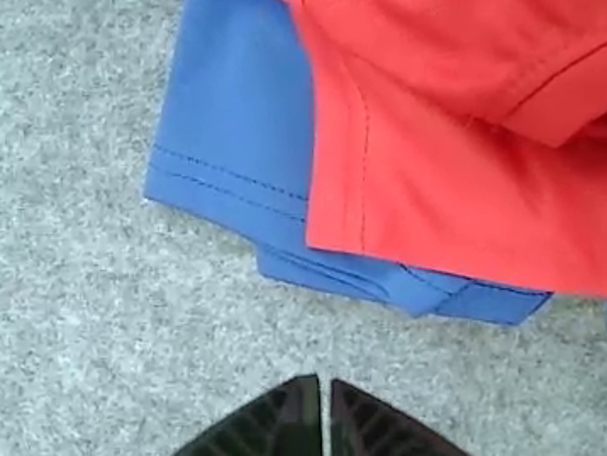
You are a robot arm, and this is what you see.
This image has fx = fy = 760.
Input: Guess how far the blue shirt at pixel column 248, row 148 is from the lens. Roughly is fine.
Output: approx. 224 millimetres
Input: Guess how far the point at column 136, row 87 is from the lens. Roughly is fine.
Output: approx. 237 millimetres
Input: Guess how far the point at column 250, row 82 is from the lens. Roughly is fine.
Output: approx. 221 millimetres
Input: Guess how far the point at column 412, row 243 is from the lens. Roughly is fine.
Output: approx. 203 millimetres
